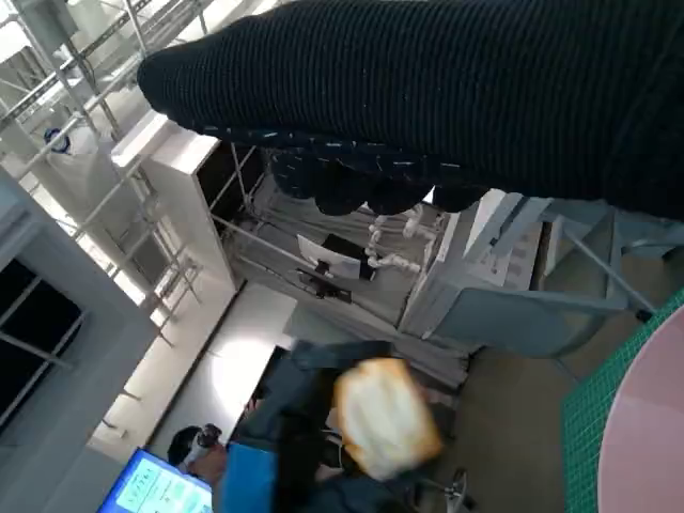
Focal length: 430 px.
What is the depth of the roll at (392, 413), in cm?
19.2
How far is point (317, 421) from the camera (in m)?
0.219
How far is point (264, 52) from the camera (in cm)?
7.7
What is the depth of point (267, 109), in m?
0.080
